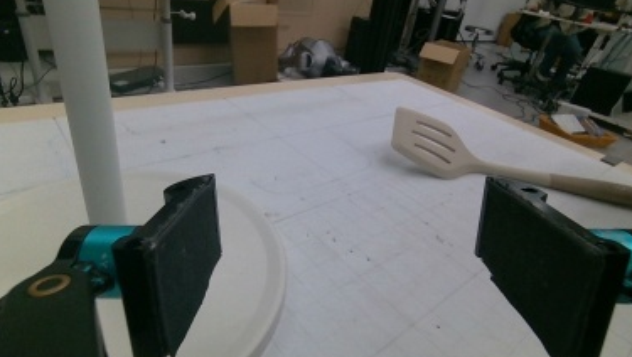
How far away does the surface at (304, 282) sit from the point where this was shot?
245 mm
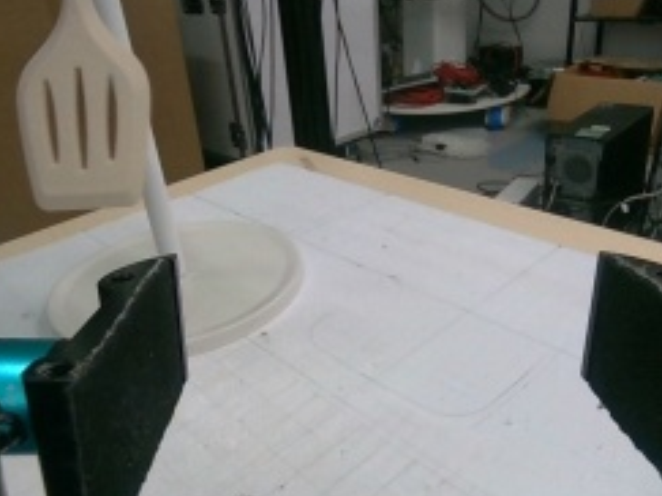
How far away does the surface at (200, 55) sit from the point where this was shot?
2381 mm
